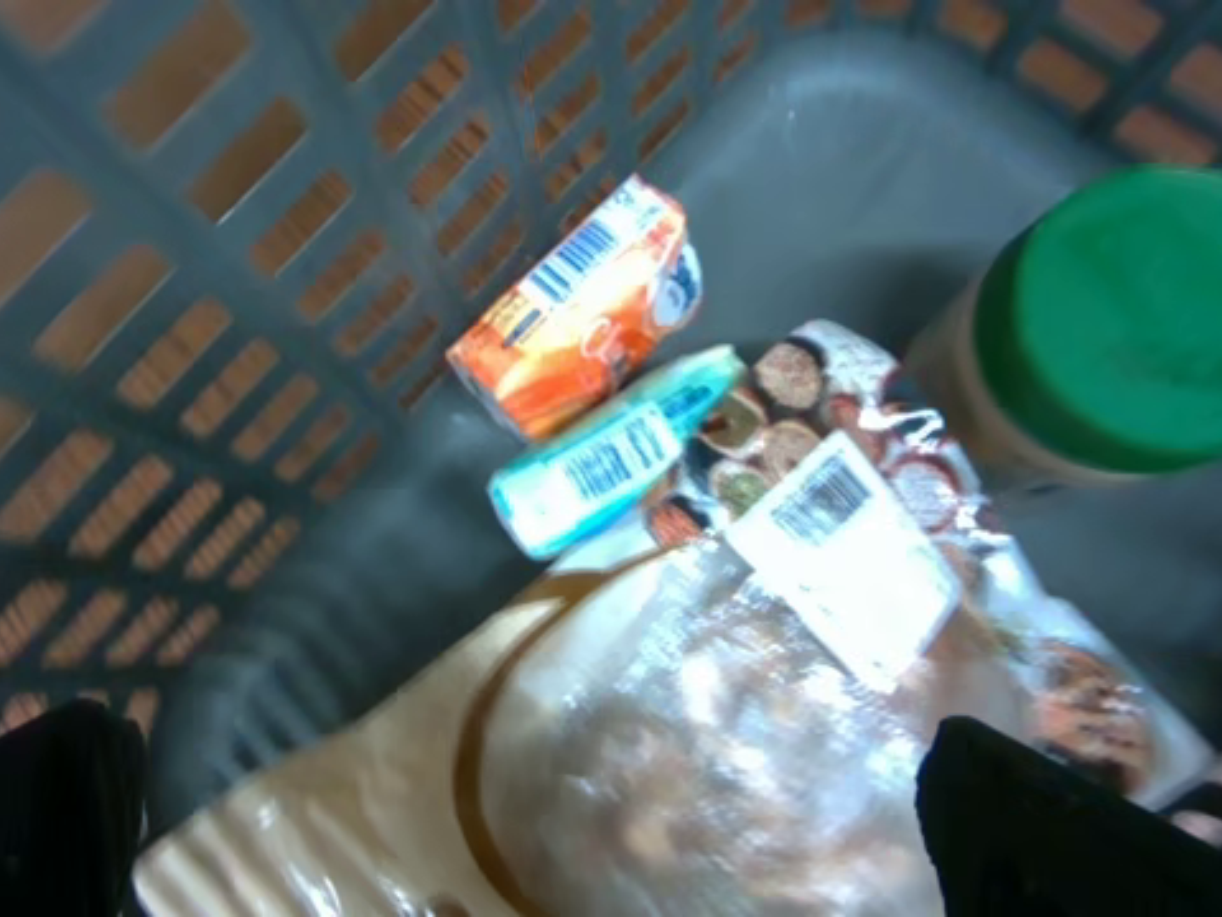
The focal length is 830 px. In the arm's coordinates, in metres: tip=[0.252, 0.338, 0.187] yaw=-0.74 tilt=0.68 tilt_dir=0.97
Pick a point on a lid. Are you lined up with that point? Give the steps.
Lid: at (1157, 301)
Where the gripper would land if it went straight down: (569, 696)
Offset right in the image ≈ 0.130 m
Offset up in the image ≈ 0.085 m
Image right, in the arm's axes = (cos(yaw), sin(yaw)) = (cos(-0.74), sin(-0.74)) = (0.738, -0.674)
Image up, in the arm's axes = (-sin(yaw), cos(yaw)) = (0.674, 0.738)
Move = offset right × image right + offset up × image up = 0.130 × (0.738, -0.674) + 0.085 × (0.674, 0.738) = (0.153, -0.025) m
Target = tip + move = (0.252, 0.338) + (0.153, -0.025) = (0.405, 0.313) m
Length of the move = √(0.153² + (-0.025)²) = 0.155 m
Lined up (within 0.02 m)? 0.155 ≥ 0.02, so no
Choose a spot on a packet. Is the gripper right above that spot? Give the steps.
Packet: at (566, 332)
Where the gripper would land if it went straight down: (569, 696)
Offset right in the image ≈ 0.000 m
Offset up in the image ≈ 0.095 m
Image right, in the arm's axes = (cos(yaw), sin(yaw)) = (cos(-0.74), sin(-0.74)) = (0.738, -0.674)
Image up, in the arm's axes = (-sin(yaw), cos(yaw)) = (0.674, 0.738)
Move = offset right × image right + offset up × image up = 0.000 × (0.738, -0.674) + 0.095 × (0.674, 0.738) = (0.064, 0.070) m
Target = tip + move = (0.252, 0.338) + (0.064, 0.070) = (0.316, 0.408) m
Length of the move = √(0.064² + 0.070²) = 0.095 m
Lined up (within 0.02 m)? 0.095 ≥ 0.02, so no
